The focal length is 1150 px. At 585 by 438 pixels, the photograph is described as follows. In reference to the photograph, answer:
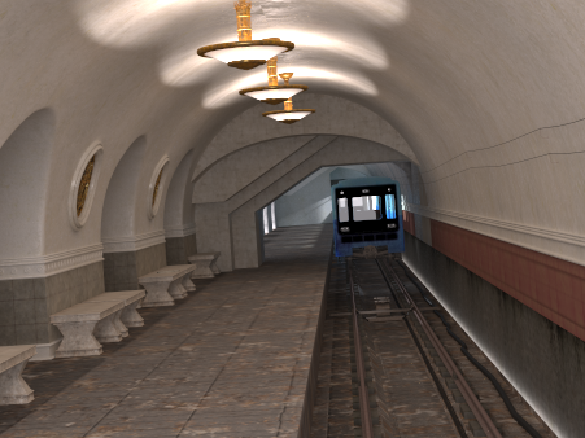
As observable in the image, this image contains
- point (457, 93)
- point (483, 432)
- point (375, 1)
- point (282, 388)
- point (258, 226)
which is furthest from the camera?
point (258, 226)

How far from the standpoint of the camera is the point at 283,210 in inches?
2517

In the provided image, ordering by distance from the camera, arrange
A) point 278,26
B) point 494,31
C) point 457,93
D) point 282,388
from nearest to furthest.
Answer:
point 494,31, point 282,388, point 457,93, point 278,26

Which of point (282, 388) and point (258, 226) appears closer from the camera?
point (282, 388)

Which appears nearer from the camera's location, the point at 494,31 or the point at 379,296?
the point at 494,31

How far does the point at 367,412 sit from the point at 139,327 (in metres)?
4.55

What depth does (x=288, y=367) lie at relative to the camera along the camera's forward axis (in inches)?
464

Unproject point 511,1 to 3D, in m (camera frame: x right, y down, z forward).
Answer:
(1.59, -1.57, 8.26)

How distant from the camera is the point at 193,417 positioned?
9425mm

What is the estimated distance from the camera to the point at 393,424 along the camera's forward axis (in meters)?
14.3

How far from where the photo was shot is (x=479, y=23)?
9.73 metres

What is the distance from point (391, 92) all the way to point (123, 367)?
881cm

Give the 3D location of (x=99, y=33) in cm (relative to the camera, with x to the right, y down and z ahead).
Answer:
(-198, -191, 1166)

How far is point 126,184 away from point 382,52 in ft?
19.4

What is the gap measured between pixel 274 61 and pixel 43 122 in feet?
15.2

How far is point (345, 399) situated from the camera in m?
15.5

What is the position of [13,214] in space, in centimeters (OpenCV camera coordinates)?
(-332, -6, 1367)

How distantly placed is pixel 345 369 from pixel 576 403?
705 cm

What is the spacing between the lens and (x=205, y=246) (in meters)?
27.9

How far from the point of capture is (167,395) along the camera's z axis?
34.7 ft

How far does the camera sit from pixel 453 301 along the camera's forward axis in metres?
23.6

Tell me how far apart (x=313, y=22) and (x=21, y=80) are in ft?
16.5

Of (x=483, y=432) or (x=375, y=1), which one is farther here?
(x=483, y=432)
